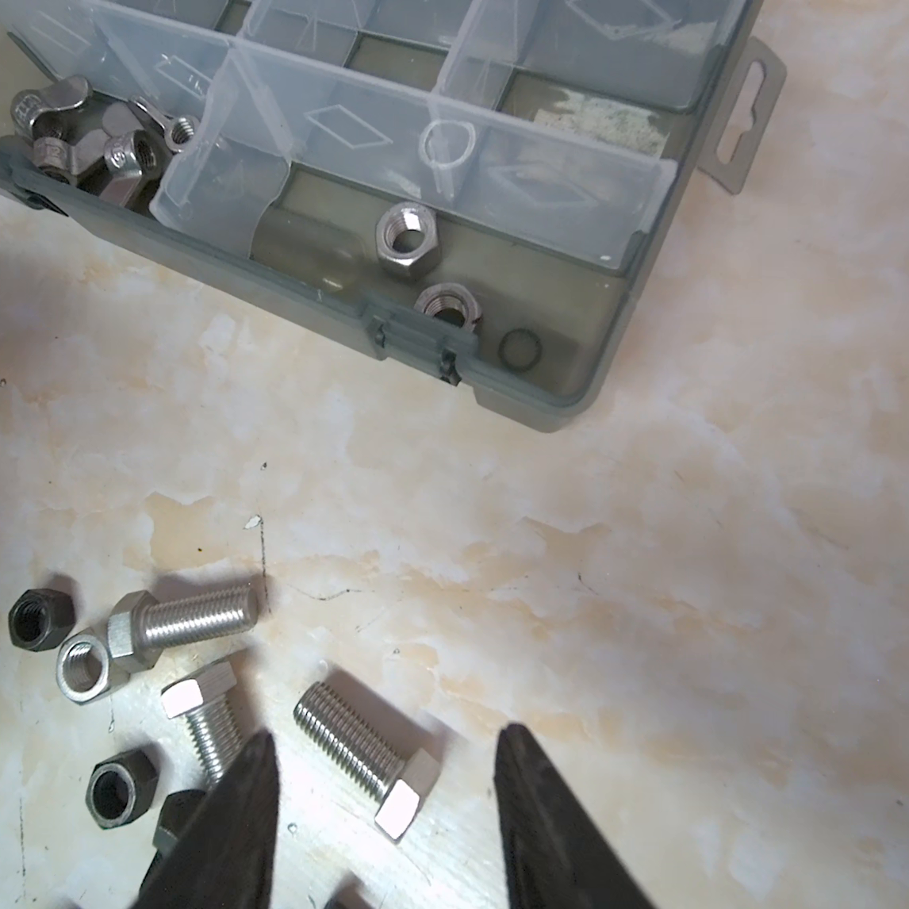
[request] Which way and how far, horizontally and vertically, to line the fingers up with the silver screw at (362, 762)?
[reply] 0.006m left / 0.073m down.
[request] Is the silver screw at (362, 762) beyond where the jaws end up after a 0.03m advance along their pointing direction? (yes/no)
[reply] Yes.
